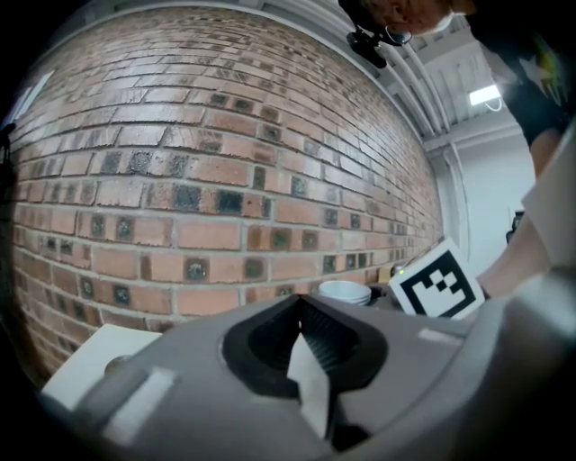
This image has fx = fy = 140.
Depth reading at the point at (295, 262)? -> 11 inches
Compared with the point at (244, 279), is the point at (285, 169) closer to the camera? (yes/no) -> No
Depth estimate for the point at (259, 248), please. -> 10 inches
Which is nearer to us in this shot, the point at (253, 212) or the point at (187, 249)? -> The point at (187, 249)
Estimate the distance from the camera to the point at (190, 268). -> 7 inches
